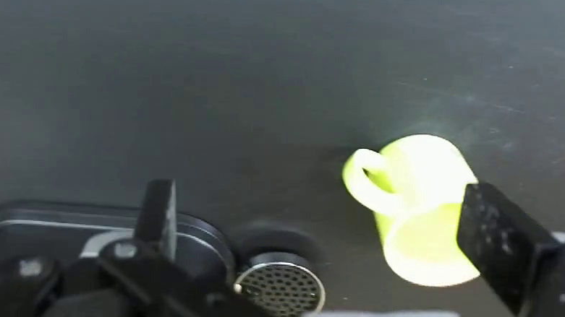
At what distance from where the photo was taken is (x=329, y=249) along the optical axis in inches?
21.59

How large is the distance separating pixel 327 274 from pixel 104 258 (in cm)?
47.5

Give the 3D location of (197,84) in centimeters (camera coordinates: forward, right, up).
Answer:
(44.7, -7.3, 6.3)

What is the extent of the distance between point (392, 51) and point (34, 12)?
291mm

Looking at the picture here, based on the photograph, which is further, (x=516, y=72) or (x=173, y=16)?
(x=516, y=72)

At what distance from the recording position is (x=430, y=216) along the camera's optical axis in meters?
0.43

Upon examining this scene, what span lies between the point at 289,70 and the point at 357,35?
6.1cm

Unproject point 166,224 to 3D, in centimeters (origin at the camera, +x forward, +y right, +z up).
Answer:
(13.1, -2.9, -1.7)

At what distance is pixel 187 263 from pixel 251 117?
0.553 ft

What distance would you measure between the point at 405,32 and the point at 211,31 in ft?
0.50

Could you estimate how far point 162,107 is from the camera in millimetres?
458

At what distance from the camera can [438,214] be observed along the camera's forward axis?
430 mm

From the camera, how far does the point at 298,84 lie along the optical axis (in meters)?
0.45

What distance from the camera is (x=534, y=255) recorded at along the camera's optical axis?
0.13m

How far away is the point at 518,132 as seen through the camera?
0.48 metres

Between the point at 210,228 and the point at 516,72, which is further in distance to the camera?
the point at 210,228

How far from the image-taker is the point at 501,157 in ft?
1.62

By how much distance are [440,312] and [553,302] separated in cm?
53.3

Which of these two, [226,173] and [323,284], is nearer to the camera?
[226,173]

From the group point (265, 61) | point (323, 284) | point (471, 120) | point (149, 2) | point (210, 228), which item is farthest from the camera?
point (323, 284)

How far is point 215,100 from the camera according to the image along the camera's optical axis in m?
0.46

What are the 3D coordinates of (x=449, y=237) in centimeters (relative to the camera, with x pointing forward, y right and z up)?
(43.8, 13.0, -6.2)

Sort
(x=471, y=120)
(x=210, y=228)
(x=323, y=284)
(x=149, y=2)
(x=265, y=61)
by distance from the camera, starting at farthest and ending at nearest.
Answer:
(x=323, y=284)
(x=210, y=228)
(x=471, y=120)
(x=265, y=61)
(x=149, y=2)
